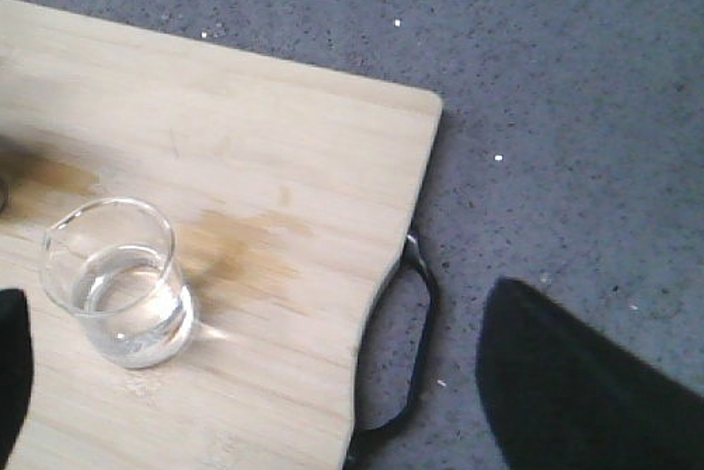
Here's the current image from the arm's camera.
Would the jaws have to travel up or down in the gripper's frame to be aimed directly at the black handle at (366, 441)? down
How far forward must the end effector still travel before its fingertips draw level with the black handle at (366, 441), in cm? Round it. 11 centimeters
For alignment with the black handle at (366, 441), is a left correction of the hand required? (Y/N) N
